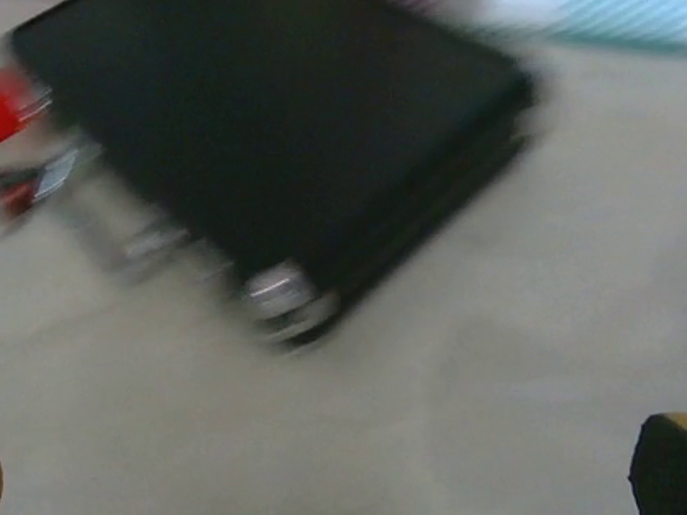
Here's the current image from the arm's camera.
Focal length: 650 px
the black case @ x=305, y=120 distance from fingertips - 25.8 cm.
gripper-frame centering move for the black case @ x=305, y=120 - 0.3 cm to the left, 3.3 cm down.
